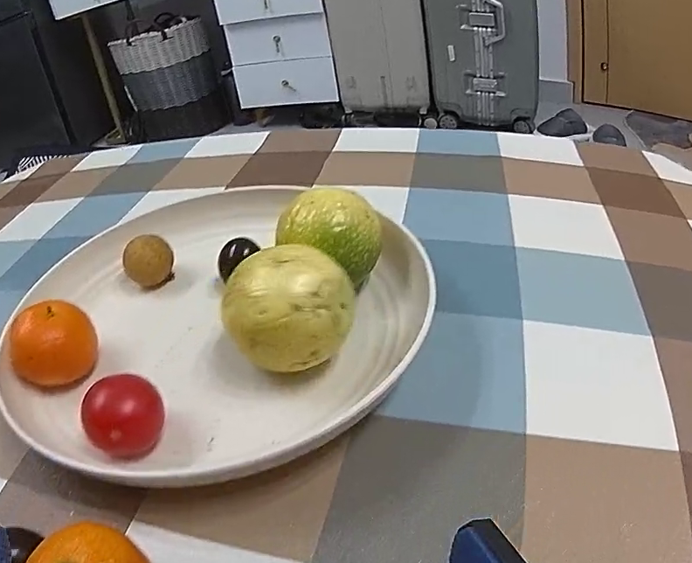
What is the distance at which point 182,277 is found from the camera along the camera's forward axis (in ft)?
0.868

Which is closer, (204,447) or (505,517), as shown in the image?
(505,517)

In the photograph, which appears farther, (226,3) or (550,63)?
(550,63)

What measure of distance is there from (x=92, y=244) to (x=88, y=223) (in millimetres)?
101

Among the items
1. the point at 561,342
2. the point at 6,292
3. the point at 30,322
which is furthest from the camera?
the point at 6,292

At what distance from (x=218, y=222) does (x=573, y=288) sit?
0.190 metres

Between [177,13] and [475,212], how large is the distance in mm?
2007

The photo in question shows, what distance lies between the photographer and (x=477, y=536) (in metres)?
0.099

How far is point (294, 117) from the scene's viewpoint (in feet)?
6.318

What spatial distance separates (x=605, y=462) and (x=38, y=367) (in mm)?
219

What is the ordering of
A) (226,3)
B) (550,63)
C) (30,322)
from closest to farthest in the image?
(30,322)
(226,3)
(550,63)

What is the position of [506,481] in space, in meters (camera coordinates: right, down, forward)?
(0.055, 0.062, 0.162)

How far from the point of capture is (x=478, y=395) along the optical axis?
193 mm

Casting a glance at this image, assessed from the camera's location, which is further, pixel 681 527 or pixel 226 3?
pixel 226 3

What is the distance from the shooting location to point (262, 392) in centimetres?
19.8

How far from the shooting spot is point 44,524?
0.152 meters

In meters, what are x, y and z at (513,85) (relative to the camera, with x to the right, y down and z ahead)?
(0.593, -0.680, 1.701)

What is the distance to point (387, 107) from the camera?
1.811 meters

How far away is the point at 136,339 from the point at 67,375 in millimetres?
39

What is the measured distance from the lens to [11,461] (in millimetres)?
176

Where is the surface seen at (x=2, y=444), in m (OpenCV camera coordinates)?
(-0.143, 0.065, 0.184)

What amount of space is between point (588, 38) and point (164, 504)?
99.15 inches

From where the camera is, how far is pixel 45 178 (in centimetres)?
45.0
